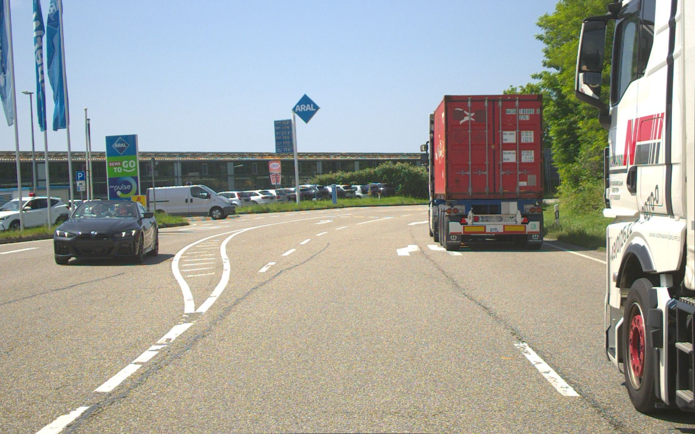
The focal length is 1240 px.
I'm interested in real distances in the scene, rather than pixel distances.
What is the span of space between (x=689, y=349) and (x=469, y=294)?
40.0 feet

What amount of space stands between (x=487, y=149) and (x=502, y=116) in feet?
2.80

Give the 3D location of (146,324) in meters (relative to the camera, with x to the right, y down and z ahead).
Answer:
(-2.32, 1.29, 14.44)

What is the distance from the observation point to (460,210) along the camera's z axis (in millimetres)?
30562

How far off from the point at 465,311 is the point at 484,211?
14.9 meters

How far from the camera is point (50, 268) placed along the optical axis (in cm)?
2502

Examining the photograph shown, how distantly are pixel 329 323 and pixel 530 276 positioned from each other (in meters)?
9.66

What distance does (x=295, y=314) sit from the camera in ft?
51.1

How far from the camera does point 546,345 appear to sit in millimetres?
12623

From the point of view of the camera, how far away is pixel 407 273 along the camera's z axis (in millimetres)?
23926

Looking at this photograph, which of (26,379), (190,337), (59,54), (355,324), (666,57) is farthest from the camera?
(59,54)

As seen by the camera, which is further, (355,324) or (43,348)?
(355,324)

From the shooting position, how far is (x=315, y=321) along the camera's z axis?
48.8 feet

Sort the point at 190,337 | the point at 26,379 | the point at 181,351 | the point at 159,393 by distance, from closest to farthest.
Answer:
the point at 159,393 → the point at 26,379 → the point at 181,351 → the point at 190,337

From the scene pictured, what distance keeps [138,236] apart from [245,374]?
16.5 m

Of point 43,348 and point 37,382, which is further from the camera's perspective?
point 43,348

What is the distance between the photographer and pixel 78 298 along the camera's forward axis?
17.7 meters

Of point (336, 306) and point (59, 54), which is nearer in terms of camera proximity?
point (336, 306)

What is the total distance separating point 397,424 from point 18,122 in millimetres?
35452

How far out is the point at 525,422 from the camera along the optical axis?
8.32 meters

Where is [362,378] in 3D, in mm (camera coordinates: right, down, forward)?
(147, 1366, 10244)

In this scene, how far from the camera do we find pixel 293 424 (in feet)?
27.1

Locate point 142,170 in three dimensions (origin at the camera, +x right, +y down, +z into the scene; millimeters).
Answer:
(-8556, -1753, 52300)
